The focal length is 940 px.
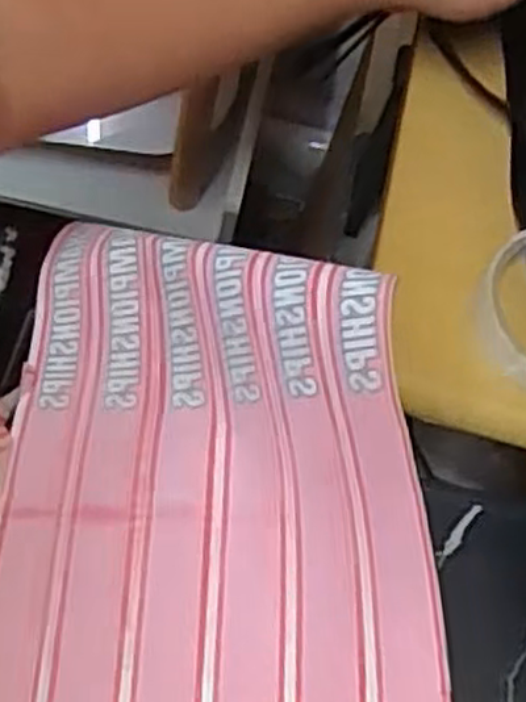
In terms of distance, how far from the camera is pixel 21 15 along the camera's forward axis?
373 millimetres

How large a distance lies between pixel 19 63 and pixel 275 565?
248 millimetres

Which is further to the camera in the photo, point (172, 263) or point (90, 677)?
point (172, 263)

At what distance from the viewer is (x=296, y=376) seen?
0.43m

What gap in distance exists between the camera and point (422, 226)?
48.9 centimetres

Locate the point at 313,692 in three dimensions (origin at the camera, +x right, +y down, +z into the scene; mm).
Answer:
(20, 143, 417)

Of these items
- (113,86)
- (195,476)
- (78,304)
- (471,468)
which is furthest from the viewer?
(471,468)

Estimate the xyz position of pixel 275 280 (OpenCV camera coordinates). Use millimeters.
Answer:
(6, -33, 434)

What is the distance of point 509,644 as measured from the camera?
455 mm

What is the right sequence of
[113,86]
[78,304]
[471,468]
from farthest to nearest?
[471,468] → [78,304] → [113,86]

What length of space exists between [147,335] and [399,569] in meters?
0.17

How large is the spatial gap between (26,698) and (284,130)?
76.7 centimetres

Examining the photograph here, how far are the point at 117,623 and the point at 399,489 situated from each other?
140mm

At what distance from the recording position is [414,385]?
0.47 meters

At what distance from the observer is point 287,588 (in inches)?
16.94

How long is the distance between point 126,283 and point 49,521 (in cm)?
12.9

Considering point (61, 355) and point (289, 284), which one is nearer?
point (289, 284)

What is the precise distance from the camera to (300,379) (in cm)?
42.8

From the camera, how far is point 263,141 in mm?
1054

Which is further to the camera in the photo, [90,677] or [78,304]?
[78,304]

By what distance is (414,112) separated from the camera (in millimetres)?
520

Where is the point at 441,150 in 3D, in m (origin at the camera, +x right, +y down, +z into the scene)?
(0.096, -0.108, 0.506)

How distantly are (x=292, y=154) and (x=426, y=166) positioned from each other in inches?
22.94
